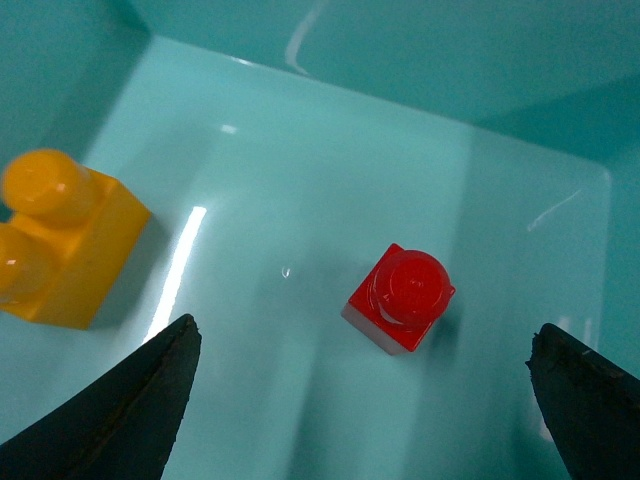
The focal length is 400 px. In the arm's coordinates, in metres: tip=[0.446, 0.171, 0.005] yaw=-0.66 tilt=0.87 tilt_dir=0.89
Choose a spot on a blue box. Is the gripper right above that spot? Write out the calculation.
Blue box: at (350, 60)
Where the gripper would land: (343, 362)
Offset right in the image: about 0.001 m
Offset up in the image: about 0.139 m
Image right, in the arm's axes = (cos(yaw), sin(yaw)) = (cos(-0.66), sin(-0.66)) = (0.790, -0.613)
Image up, in the arm's axes = (-sin(yaw), cos(yaw)) = (0.613, 0.790)
Move = offset right * image right + offset up * image up = 0.001 * (0.790, -0.613) + 0.139 * (0.613, 0.790) = (0.086, 0.109) m
New position = tip + move = (0.446, 0.171) + (0.086, 0.109) = (0.532, 0.280) m
Length of the move = sqrt(0.086^2 + 0.109^2) = 0.139 m
Lined up (within 0.02 m)? 0.139 >= 0.02, so no
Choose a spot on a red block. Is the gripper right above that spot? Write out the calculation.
Red block: at (400, 296)
Where the gripper would land: (343, 362)
Offset right in the image: about 0.015 m
Offset up in the image: about 0.017 m
Image right, in the arm's axes = (cos(yaw), sin(yaw)) = (cos(-0.66), sin(-0.66)) = (0.790, -0.613)
Image up, in the arm's axes = (-sin(yaw), cos(yaw)) = (0.613, 0.790)
Move = offset right * image right + offset up * image up = 0.015 * (0.790, -0.613) + 0.017 * (0.613, 0.790) = (0.022, 0.004) m
New position = tip + move = (0.446, 0.171) + (0.022, 0.004) = (0.468, 0.175) m
Length of the move = sqrt(0.022^2 + 0.004^2) = 0.022 m
Lined up (within 0.02 m)? 0.022 >= 0.02, so no
